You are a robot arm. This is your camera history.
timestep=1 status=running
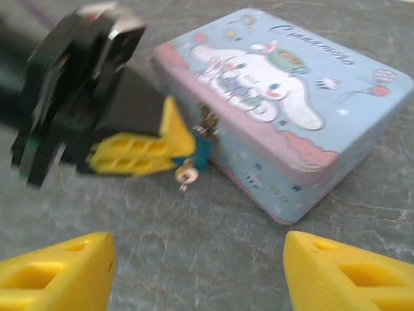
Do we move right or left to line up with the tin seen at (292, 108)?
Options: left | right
right
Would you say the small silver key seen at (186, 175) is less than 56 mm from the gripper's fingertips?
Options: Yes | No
No
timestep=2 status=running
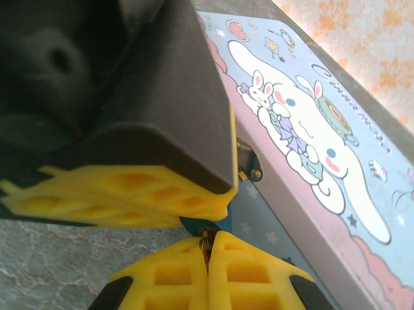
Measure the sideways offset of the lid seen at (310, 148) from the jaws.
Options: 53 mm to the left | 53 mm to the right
53 mm to the right
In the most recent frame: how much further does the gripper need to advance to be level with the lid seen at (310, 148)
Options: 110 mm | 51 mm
51 mm
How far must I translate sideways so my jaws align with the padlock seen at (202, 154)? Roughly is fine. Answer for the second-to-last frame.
3 mm to the right.
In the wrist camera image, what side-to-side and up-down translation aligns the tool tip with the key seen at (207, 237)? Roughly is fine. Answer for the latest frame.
1 mm to the left, then 8 mm up.
